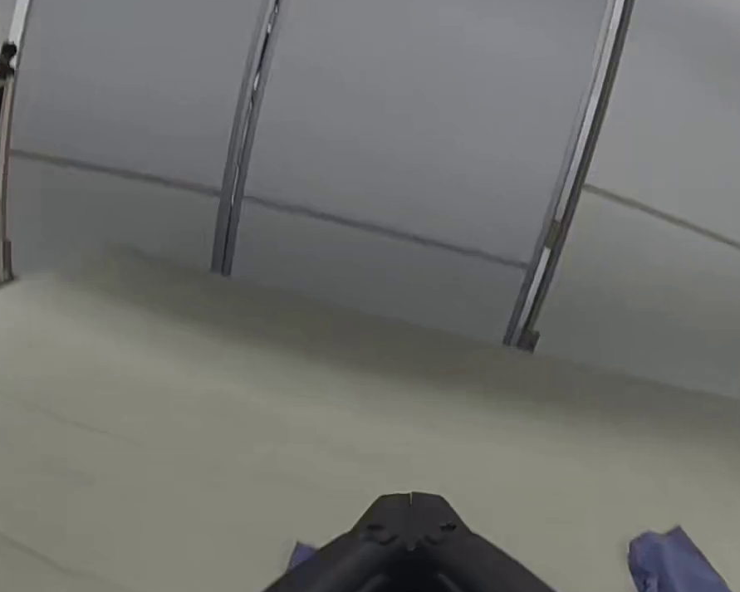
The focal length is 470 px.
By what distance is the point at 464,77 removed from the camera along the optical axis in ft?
4.21

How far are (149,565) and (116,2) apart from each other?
5.313ft

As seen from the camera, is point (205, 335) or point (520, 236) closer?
point (205, 335)

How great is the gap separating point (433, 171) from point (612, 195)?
584mm

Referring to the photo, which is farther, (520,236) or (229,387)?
(520,236)

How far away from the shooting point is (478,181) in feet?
4.53

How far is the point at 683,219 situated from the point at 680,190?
10.4 centimetres

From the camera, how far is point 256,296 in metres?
1.07

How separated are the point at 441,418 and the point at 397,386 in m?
0.10

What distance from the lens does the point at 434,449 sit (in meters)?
0.69

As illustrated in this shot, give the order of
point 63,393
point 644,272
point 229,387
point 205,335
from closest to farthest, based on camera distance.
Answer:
point 63,393 → point 229,387 → point 205,335 → point 644,272

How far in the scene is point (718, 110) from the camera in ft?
4.01

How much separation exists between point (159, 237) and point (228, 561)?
129.5 centimetres

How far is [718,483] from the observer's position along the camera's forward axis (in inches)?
27.62

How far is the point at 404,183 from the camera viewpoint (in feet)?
4.59

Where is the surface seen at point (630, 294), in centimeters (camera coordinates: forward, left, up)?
(145.6, -89.4, 0.6)

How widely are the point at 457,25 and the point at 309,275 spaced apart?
90.5 centimetres

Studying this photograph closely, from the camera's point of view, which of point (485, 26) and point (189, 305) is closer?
point (189, 305)

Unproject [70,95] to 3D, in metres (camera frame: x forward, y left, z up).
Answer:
(1.339, 1.053, 0.688)

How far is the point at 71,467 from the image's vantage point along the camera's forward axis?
0.47m

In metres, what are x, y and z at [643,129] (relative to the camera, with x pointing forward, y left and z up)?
(1.271, -0.860, 0.536)

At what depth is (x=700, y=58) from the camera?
1.17 m

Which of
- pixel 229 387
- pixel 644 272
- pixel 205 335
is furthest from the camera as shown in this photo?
pixel 644 272
